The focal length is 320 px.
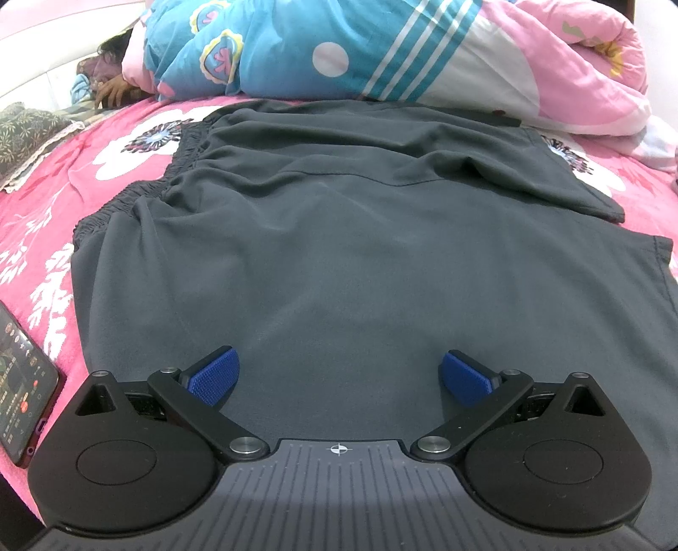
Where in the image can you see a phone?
(21, 382)

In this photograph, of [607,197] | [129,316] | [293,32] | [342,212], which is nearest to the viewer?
[129,316]

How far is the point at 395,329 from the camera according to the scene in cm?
15.3

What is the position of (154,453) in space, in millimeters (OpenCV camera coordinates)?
(-40, 37, 51)

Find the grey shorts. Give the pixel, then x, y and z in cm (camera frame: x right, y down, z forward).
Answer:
(360, 263), at (1.1, -0.8, 18.1)

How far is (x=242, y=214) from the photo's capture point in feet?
0.653

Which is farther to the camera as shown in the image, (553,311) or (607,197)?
(607,197)

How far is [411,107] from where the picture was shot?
396 mm

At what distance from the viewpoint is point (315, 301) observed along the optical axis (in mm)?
163

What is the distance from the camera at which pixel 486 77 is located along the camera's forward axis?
0.333 meters

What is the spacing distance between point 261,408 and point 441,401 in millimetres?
79

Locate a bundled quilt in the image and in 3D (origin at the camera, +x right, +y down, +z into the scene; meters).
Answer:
(382,47), at (0.055, -0.309, 0.341)

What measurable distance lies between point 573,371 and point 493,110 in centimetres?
39.9

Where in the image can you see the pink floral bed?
[38, 221]

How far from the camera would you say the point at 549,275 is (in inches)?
6.86

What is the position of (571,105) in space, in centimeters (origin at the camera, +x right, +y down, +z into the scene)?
(34.6, -25.8, 32.9)

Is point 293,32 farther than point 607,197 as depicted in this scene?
Yes

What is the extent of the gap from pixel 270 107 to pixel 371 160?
0.668ft

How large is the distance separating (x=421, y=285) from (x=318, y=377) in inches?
3.00

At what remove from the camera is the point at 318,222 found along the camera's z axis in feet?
0.663

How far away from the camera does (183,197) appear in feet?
0.718
